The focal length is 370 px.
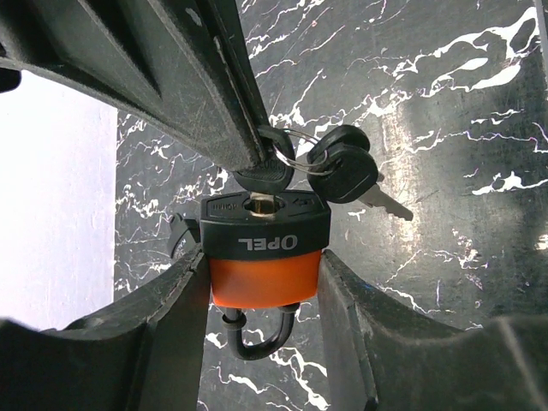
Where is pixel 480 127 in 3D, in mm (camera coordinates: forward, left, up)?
(226, -126, 48)

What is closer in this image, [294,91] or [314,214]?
[314,214]

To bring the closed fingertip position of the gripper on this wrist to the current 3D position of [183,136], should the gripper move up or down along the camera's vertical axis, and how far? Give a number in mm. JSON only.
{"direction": "up", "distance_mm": 41}

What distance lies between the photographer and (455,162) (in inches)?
9.29

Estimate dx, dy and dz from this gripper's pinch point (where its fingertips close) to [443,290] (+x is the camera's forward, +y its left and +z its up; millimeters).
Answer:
(87, -113, -35)

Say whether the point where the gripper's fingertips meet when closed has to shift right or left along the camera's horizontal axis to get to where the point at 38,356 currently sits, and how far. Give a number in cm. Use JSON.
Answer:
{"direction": "left", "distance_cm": 2.2}

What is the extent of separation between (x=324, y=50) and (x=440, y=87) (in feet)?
0.40

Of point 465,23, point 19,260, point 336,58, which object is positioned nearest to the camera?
point 465,23

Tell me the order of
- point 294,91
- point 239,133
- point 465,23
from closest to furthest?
1. point 239,133
2. point 465,23
3. point 294,91

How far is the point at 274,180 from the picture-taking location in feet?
0.41

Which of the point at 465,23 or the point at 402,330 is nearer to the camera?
the point at 402,330

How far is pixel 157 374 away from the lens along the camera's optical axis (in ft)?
0.24

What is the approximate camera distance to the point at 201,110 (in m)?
0.11

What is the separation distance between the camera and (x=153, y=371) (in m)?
0.07

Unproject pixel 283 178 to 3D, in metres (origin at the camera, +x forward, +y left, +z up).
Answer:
(0.125, -0.003, 0.009)

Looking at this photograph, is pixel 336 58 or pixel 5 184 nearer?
pixel 336 58

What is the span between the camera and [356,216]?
29.1 centimetres

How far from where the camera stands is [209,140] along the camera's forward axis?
116 millimetres

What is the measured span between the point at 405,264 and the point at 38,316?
631 millimetres

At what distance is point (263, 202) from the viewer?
0.425 feet

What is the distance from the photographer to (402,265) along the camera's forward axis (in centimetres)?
25.9

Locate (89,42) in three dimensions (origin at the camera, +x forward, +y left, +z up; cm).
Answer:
(11.3, 5.7, 5.0)

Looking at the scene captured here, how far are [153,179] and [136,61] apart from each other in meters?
0.50

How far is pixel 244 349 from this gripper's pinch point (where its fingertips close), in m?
0.04

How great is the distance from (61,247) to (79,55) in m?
0.64

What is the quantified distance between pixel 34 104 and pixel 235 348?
2.301 feet

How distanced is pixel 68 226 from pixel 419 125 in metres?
0.64
